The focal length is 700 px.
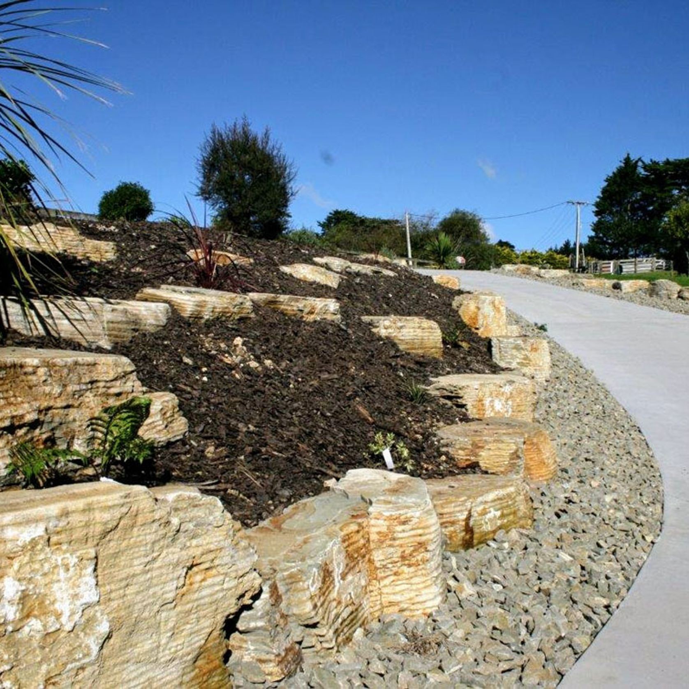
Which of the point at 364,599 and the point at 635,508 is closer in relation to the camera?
the point at 364,599

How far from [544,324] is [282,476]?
25.7ft

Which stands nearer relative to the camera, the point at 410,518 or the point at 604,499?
the point at 410,518

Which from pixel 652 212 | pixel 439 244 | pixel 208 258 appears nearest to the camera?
pixel 208 258

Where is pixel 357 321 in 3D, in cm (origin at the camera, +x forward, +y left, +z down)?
(606, -11, -20)

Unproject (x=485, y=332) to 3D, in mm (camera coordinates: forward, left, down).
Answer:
(7824, -1580, -131)

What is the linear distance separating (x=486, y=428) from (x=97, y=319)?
2461 mm

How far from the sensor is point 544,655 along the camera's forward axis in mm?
2701

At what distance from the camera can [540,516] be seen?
13.5ft

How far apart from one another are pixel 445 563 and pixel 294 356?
6.22ft

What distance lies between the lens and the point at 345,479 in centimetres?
319

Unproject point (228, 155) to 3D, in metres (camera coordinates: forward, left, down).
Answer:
(15.88, 2.63, -4.30)

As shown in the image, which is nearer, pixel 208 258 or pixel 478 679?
pixel 478 679

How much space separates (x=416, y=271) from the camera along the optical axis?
11047mm

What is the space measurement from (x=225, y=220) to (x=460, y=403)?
1138 centimetres

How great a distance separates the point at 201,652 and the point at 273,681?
11.0 inches

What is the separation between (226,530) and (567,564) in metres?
2.08

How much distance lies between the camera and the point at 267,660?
7.21 ft

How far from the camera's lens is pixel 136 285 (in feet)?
16.4

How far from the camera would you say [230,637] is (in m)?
2.20

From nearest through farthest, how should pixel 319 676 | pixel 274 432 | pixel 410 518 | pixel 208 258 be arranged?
pixel 319 676
pixel 410 518
pixel 274 432
pixel 208 258

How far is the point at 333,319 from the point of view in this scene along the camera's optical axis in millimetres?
5703

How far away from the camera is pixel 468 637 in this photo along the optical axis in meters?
2.75
